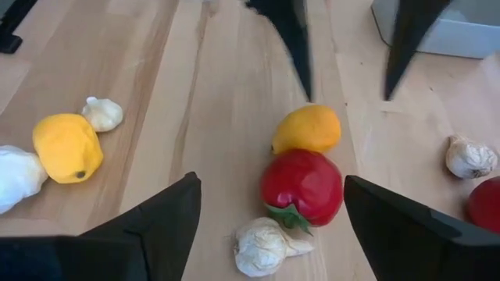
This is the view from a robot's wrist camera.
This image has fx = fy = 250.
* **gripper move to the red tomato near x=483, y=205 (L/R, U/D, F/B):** 0.21 m right / 0.08 m down / 0.11 m forward
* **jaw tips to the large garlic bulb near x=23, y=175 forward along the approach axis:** 0.08 m
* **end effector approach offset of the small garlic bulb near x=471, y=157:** 0.14 m
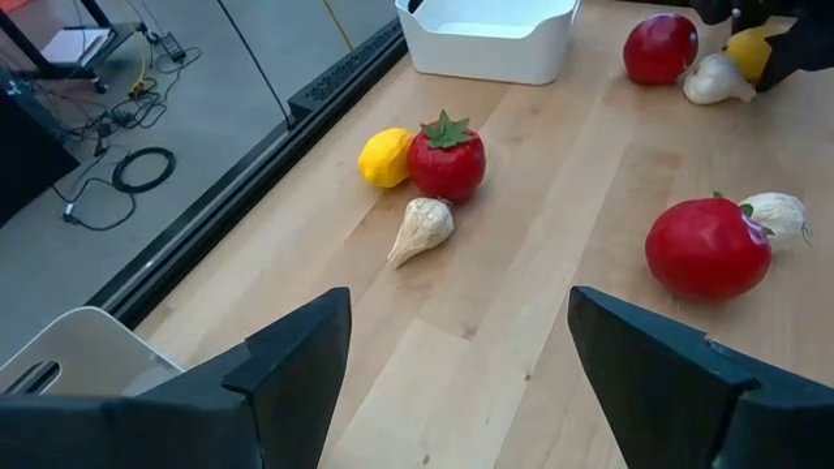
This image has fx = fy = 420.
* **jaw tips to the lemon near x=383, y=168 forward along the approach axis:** 0.28 m
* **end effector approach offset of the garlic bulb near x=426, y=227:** 0.22 m
